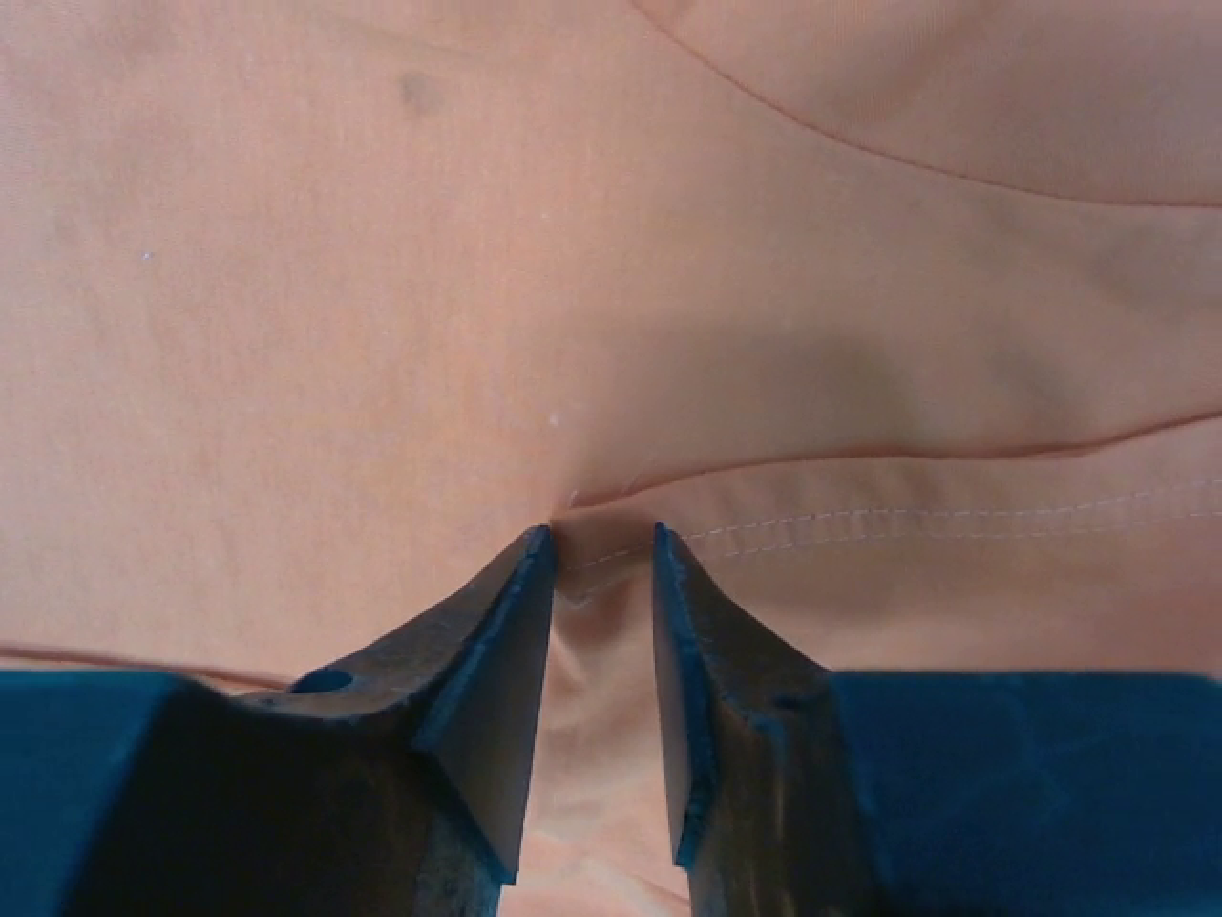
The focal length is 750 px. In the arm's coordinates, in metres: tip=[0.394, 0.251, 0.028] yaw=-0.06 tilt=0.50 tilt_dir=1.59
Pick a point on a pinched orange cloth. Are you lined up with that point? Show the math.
Pinched orange cloth: pixel (837, 287)
Going straight down, the gripper lands at: (602, 532)
Error right in the picture ≈ 0.044 m
Error up in the picture ≈ 0.050 m
Picture right, in the arm's axes = (cos(yaw), sin(yaw)) = (cos(-0.06), sin(-0.06)) = (0.998, -0.060)
Picture up, in the arm's axes = (-sin(yaw), cos(yaw)) = (0.060, 0.998)
Move = error right × picture right + error up × picture up = 0.044 × (0.998, -0.060) + 0.050 × (0.060, 0.998) = (0.047, 0.047) m
New position = tip + move = (0.394, 0.251) + (0.047, 0.047) = (0.441, 0.298) m
Length of the move = √(0.047² + 0.047²) = 0.066 m
Lined up (within 0.02 m)? 0.066 ≥ 0.02, so no
